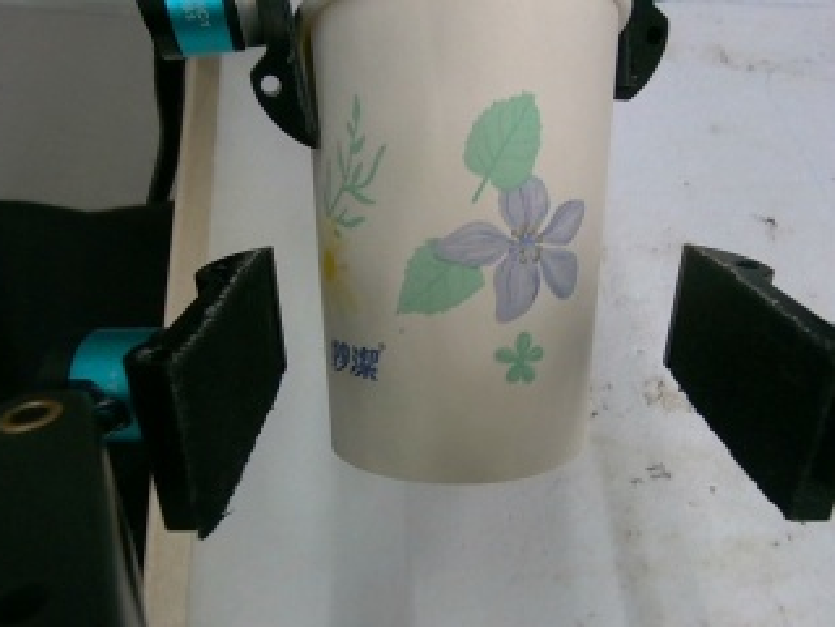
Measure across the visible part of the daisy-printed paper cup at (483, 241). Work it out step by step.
Real size ≈ 4.4 cm
Edges: (319, 241), (598, 241)
Apparent size = 598 - 319 = 279 px
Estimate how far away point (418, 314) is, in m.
0.08
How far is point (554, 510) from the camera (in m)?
0.20
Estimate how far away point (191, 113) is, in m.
0.26
